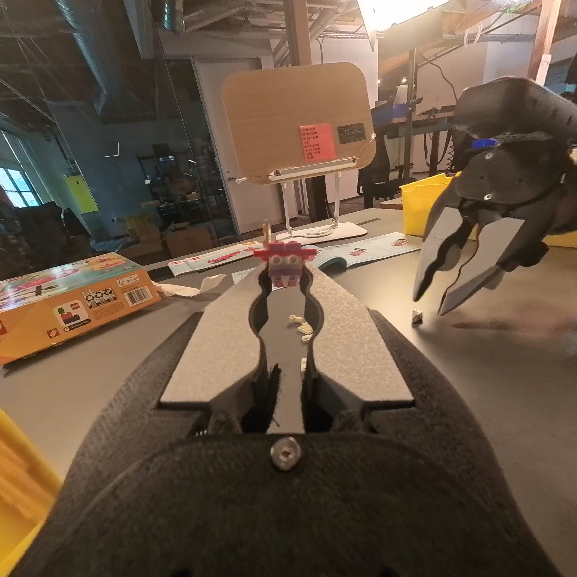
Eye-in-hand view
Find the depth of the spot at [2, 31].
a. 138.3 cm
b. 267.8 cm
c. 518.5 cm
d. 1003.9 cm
b. 267.8 cm

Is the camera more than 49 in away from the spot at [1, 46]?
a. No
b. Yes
b. Yes

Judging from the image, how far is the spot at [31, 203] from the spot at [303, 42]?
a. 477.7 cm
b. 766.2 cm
a. 477.7 cm

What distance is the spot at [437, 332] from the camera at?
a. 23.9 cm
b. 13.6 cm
a. 23.9 cm

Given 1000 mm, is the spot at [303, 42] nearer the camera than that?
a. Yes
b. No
b. No

